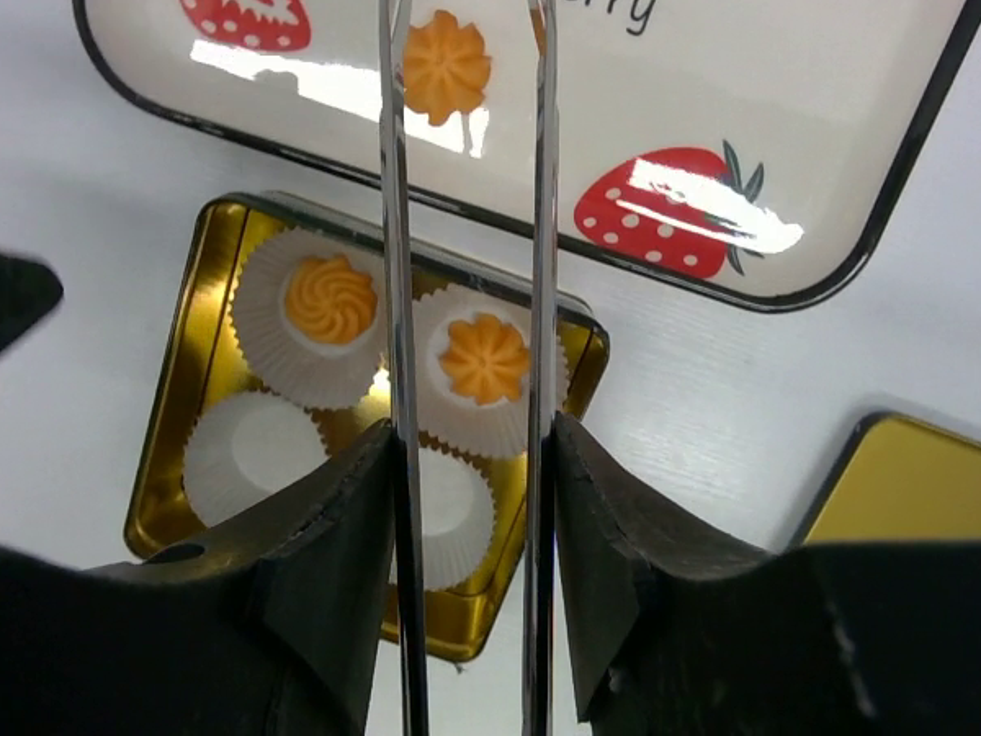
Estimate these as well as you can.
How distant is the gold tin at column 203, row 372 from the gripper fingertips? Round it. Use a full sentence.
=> The Euclidean distance from the gripper fingertips to the gold tin at column 203, row 372 is 18 cm.
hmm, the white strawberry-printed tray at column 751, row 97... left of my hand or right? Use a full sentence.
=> From the hand's current position, the white strawberry-printed tray is to the right.
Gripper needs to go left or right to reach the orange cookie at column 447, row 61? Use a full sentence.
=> Compared with the jaws, the orange cookie at column 447, row 61 is off to the left.
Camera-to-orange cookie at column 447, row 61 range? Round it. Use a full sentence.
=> In this image, the depth of the orange cookie at column 447, row 61 is roughly 28 cm.
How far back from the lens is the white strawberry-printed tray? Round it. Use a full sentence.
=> Relative to the camera, the white strawberry-printed tray sits at a depth of 28 cm.
